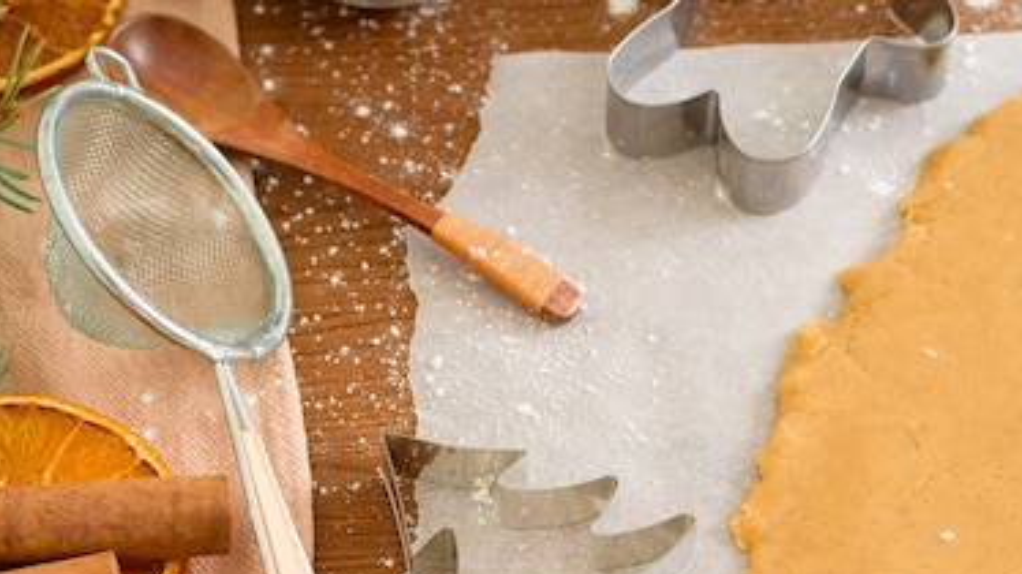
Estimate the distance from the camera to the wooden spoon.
60.4 cm.

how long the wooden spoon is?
12.4 cm.

